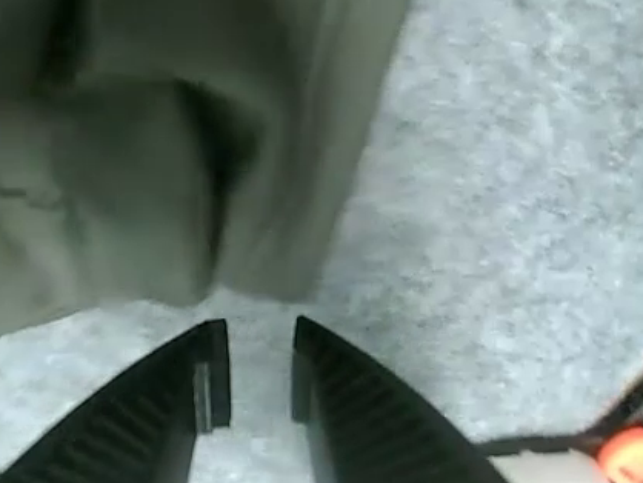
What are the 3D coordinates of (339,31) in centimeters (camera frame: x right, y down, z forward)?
(0.4, -4.3, 14.2)

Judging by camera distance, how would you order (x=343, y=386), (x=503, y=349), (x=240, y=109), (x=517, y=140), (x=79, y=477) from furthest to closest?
(x=503, y=349), (x=517, y=140), (x=240, y=109), (x=343, y=386), (x=79, y=477)

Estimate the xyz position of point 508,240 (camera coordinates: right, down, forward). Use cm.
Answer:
(4.6, 0.0, 17.7)

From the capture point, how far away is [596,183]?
0.173 meters

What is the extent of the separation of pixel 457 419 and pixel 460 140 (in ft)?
0.274

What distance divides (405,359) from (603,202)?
0.209 feet

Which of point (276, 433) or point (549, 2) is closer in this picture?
point (549, 2)

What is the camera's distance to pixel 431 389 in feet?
0.644

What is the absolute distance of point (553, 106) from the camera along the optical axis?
0.530ft

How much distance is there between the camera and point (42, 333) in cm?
17.4

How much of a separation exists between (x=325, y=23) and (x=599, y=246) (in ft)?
0.303

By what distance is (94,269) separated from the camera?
147mm

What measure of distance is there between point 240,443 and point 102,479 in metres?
0.111

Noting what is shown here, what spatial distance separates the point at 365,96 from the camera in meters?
0.154

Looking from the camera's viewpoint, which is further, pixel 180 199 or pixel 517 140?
pixel 517 140

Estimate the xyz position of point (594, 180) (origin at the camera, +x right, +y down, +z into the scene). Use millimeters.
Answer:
(65, -15, 172)

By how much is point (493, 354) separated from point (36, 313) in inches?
4.65

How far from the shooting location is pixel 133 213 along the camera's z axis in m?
0.141

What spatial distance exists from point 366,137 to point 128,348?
82 millimetres

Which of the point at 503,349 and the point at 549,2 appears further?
the point at 503,349

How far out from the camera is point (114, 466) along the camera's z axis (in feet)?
0.304

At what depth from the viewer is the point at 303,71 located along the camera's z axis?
146 mm

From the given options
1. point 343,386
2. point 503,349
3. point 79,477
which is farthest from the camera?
point 503,349
